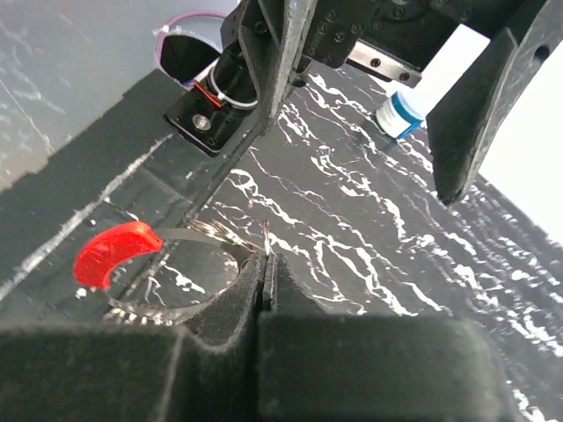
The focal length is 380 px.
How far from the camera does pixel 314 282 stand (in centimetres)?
40.2

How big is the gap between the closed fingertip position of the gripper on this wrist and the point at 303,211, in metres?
0.295

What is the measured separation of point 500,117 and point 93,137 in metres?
0.326

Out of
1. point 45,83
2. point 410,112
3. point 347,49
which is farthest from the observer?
point 410,112

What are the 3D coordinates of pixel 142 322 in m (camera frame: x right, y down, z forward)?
(-0.109, 0.087, 0.299)

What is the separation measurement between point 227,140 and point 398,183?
273 mm

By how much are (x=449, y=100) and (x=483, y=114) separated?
0.036 meters

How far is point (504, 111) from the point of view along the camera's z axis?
0.172 meters

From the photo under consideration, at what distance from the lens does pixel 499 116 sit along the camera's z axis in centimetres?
17.2

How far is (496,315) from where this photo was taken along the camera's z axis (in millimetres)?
536

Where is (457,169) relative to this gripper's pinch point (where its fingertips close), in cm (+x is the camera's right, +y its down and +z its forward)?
(8.9, -3.9, 3.0)

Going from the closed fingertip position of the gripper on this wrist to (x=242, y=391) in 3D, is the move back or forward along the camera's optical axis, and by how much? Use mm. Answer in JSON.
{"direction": "back", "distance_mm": 93}

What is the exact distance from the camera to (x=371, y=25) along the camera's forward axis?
0.686 ft

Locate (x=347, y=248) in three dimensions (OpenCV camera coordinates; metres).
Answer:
(0.079, 0.044, 0.449)

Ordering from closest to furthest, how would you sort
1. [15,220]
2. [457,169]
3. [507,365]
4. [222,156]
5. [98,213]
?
[457,169] → [15,220] → [98,213] → [222,156] → [507,365]

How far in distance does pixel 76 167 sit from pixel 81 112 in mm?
61

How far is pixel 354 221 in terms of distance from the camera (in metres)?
0.478

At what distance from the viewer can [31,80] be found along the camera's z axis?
34.7 cm

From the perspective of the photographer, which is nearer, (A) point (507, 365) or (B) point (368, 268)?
(B) point (368, 268)

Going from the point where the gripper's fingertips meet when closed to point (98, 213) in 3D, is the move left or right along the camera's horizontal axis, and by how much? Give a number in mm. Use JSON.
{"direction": "left", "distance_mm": 148}

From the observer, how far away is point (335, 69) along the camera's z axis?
621mm

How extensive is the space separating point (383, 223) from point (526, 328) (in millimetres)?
288

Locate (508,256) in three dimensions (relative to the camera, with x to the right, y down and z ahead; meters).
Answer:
(0.379, 0.076, 0.626)

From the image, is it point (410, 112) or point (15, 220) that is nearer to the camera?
point (15, 220)

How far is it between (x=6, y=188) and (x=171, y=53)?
0.245 m

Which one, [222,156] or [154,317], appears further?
[222,156]

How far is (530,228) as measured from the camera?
0.719 m
